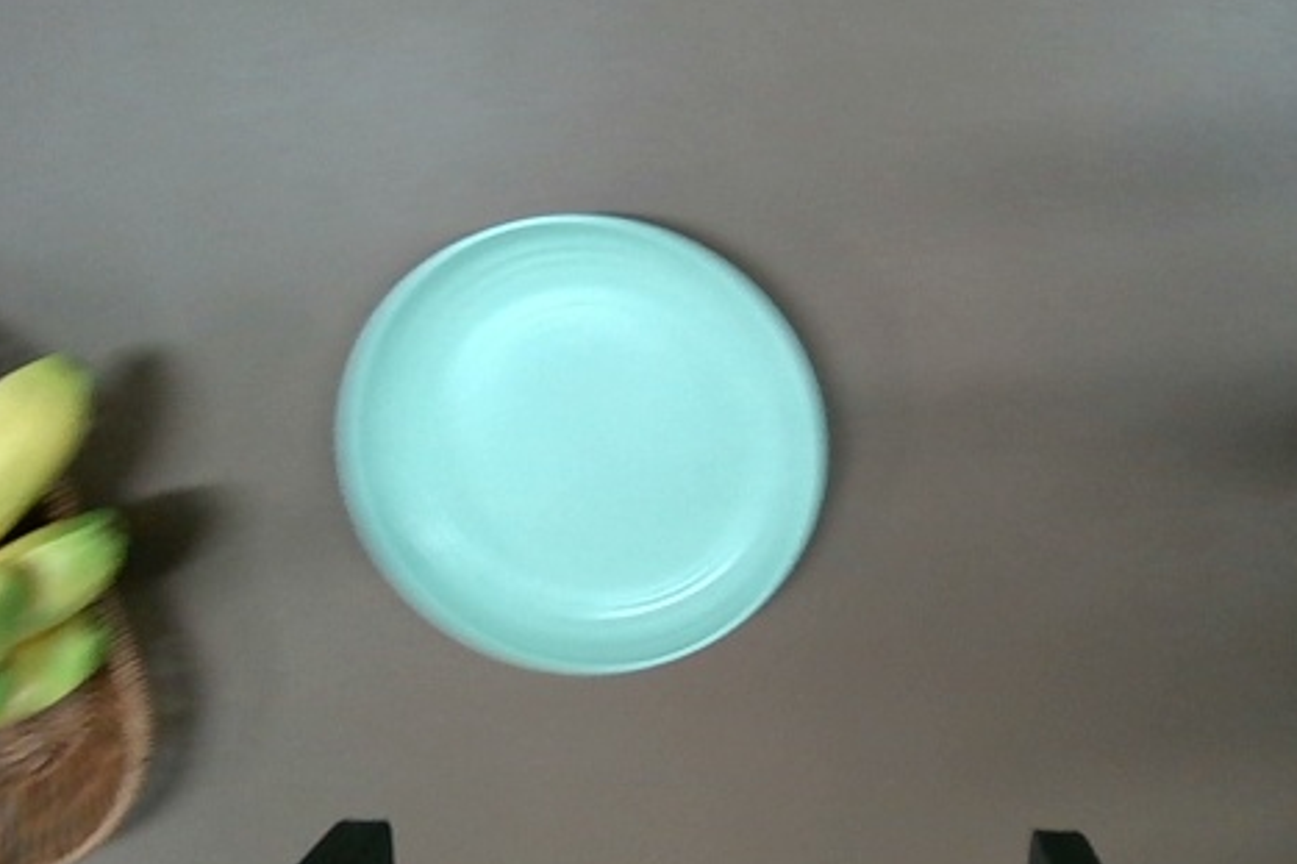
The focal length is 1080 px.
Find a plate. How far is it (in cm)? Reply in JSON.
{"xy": [584, 423], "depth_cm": 46.8}
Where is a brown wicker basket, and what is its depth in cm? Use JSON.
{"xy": [23, 804], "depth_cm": 51.1}
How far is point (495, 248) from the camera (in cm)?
43.3
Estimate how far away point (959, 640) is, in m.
0.504
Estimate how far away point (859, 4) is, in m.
0.420
